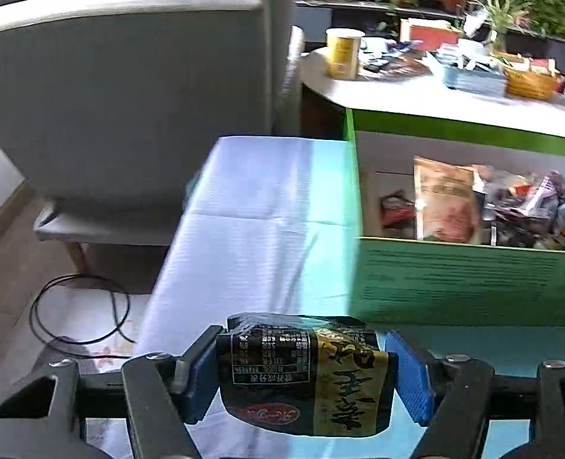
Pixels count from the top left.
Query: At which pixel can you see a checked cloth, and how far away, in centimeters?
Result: not in view
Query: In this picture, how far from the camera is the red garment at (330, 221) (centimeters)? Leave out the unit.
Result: not in frame
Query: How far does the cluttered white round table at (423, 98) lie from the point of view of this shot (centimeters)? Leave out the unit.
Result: 93.1
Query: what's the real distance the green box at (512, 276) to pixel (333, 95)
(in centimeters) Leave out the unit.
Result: 75.0
